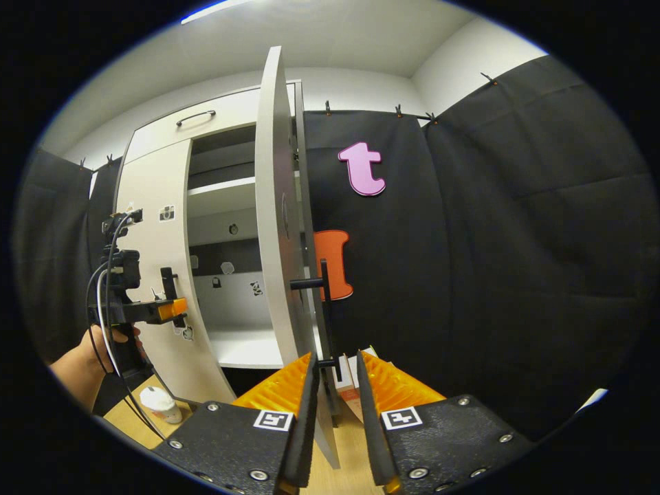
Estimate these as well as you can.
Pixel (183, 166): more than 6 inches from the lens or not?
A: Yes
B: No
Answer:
A
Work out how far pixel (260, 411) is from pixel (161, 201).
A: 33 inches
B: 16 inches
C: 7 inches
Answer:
B
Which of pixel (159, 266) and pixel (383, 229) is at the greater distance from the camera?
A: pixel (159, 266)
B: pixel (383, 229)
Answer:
B
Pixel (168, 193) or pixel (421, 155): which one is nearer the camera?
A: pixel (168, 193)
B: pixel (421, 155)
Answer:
A
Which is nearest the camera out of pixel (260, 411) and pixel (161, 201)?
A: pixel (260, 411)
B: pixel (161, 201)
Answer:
A
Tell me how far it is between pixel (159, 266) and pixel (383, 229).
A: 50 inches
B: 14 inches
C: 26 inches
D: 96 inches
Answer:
C
